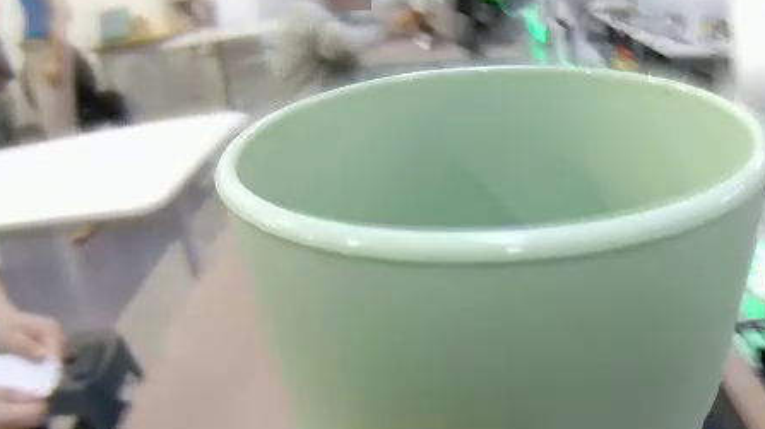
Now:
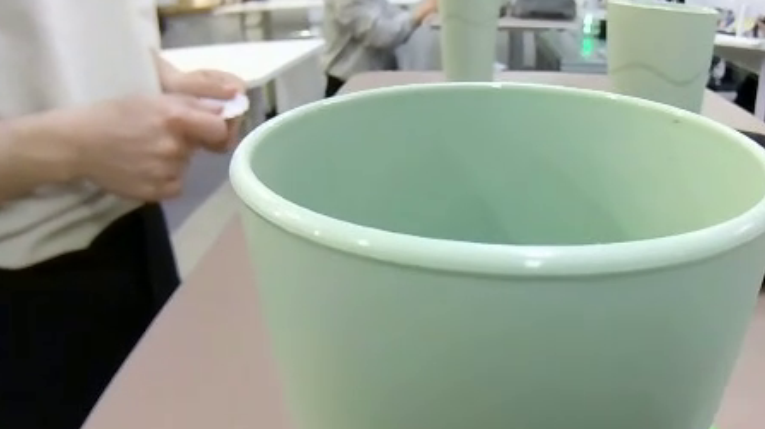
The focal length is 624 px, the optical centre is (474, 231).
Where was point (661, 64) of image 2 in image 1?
hidden
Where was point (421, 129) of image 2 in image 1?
moved
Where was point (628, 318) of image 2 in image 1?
on the gripper
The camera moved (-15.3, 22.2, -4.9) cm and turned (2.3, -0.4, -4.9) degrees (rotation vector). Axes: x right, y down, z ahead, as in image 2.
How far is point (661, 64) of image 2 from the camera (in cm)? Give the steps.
In image 1: hidden, so can't triangulate
Estimated depth ≈ 42.1 cm
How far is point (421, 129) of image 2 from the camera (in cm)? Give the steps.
In image 1: it moved, so can't triangulate
Estimated depth ≈ 11.9 cm
